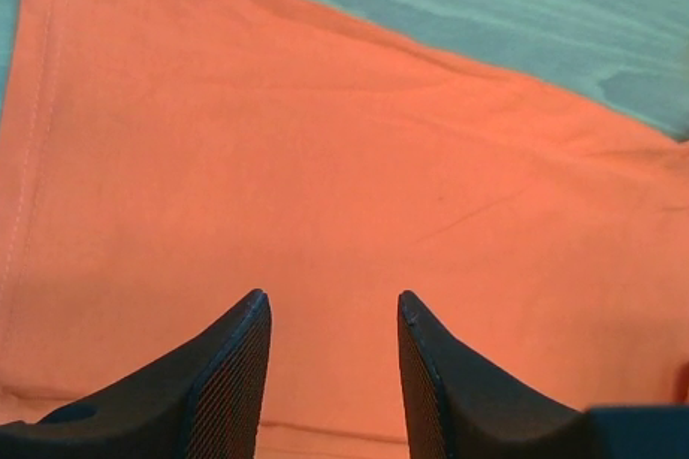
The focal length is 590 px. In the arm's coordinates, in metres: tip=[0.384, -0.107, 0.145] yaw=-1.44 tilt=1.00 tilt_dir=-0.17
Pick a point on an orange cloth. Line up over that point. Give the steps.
Orange cloth: pixel (217, 136)
Where the gripper would land: (224, 286)
Gap right in the image ≈ -0.004 m
Gap up in the image ≈ 0.068 m
Image right, in the arm's axes = (cos(yaw), sin(yaw)) = (cos(-1.44), sin(-1.44)) = (0.130, -0.991)
Image up, in the arm's axes = (-sin(yaw), cos(yaw)) = (0.991, 0.130)
Move = gap right × image right + gap up × image up = -0.004 × (0.130, -0.991) + 0.068 × (0.991, 0.130) = (0.067, 0.013) m
Target = tip + move = (0.384, -0.107) + (0.067, 0.013) = (0.451, -0.094) m
Distance to move = √(0.067² + 0.013²) = 0.068 m
Lined up before the move (within 0.02 m)? 0.068 ≥ 0.02, so no
